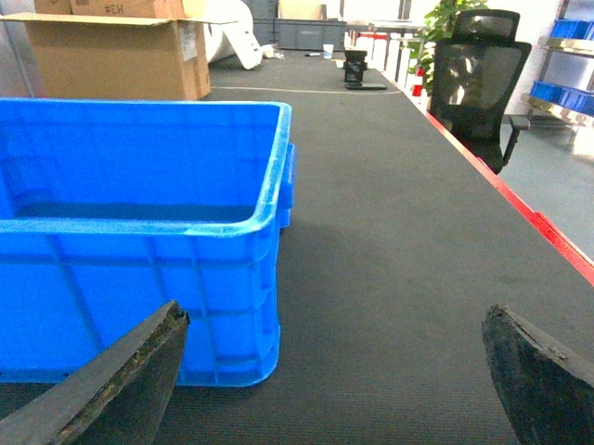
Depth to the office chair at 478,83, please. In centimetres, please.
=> Depth: 211.4 cm.
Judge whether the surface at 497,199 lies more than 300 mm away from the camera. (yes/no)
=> yes
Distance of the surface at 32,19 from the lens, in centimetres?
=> 99.3 cm or so.
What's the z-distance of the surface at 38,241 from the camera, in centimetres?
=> Somewhere near 23.4 cm.
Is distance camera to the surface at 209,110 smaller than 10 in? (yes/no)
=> no
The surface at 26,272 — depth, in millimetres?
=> Roughly 248 mm.
